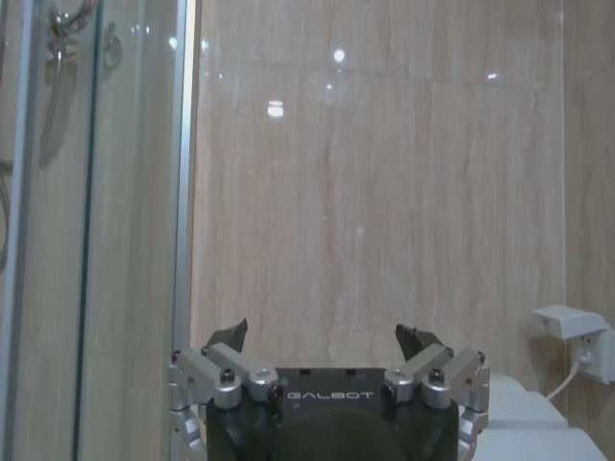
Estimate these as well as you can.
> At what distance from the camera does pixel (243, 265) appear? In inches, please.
~30.8in
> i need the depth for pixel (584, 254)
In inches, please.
~33.4in
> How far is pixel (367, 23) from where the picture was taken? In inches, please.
~34.0in
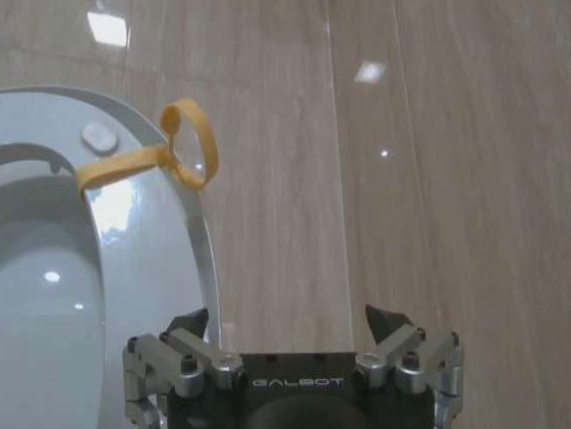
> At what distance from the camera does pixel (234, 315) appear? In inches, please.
~23.9in
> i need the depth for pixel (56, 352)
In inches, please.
~11.6in
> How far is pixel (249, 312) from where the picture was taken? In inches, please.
~24.2in
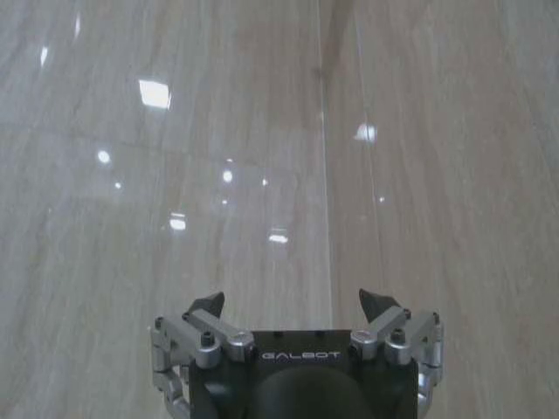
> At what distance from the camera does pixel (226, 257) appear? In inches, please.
~28.6in
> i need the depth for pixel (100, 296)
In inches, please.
~25.0in
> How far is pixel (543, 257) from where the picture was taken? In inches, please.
~10.7in
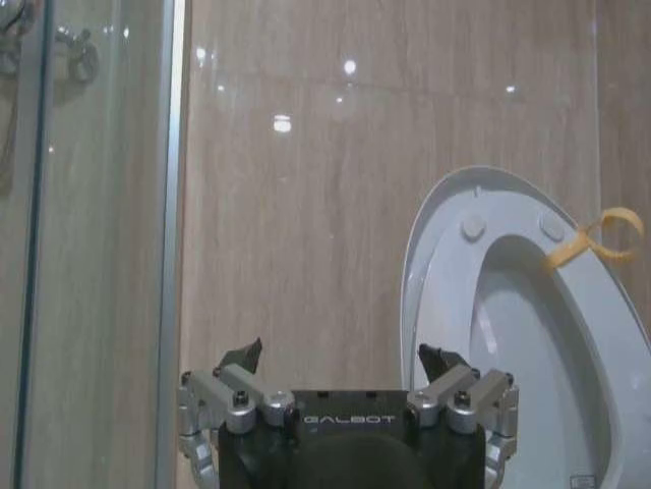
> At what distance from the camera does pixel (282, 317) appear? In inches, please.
~28.7in
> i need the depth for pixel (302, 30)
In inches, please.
~31.1in
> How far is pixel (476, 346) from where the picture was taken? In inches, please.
~20.2in
